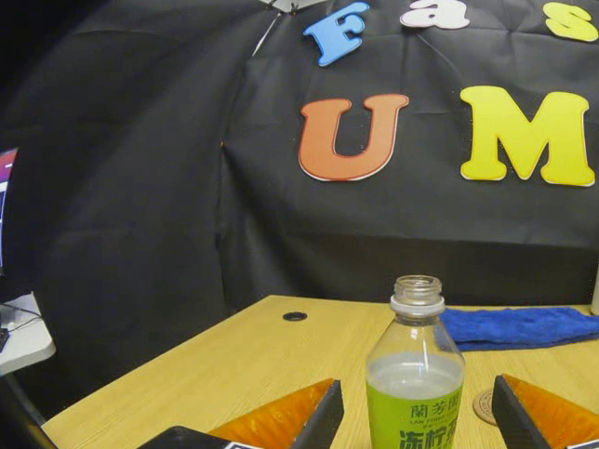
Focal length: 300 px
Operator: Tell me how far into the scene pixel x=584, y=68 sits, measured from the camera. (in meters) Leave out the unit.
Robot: 0.409
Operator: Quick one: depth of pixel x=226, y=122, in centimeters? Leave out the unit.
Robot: 84.5
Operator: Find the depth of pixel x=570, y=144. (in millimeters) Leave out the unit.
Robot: 448
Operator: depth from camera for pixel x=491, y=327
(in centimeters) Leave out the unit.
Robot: 38.7
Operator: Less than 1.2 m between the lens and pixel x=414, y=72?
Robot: yes
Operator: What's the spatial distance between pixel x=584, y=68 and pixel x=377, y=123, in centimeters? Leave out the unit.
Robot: 62.9
